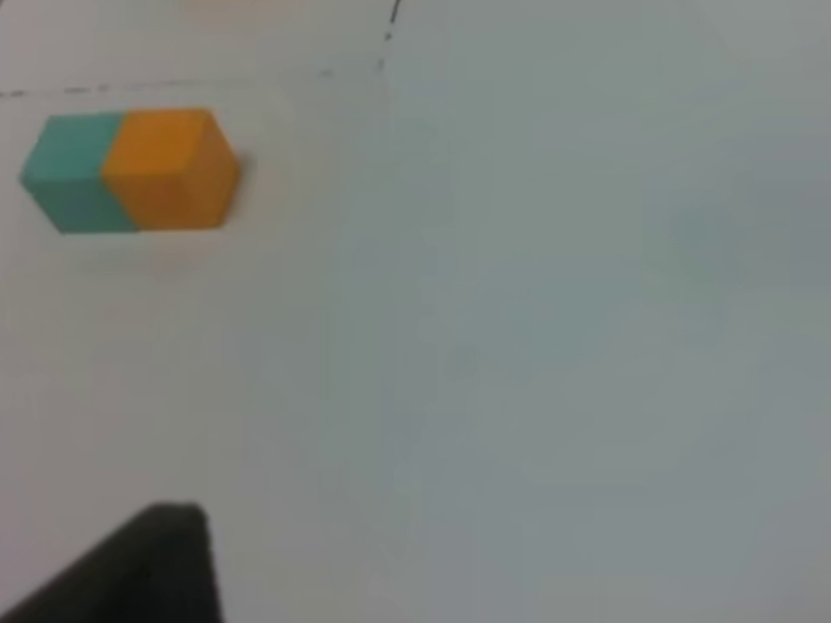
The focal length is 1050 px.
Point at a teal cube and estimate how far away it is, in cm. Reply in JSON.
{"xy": [62, 179], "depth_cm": 45.3}
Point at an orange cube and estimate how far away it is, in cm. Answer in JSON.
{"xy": [169, 167], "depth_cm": 44.7}
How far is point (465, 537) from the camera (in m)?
0.37
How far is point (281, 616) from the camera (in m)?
0.36
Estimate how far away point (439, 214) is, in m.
0.47
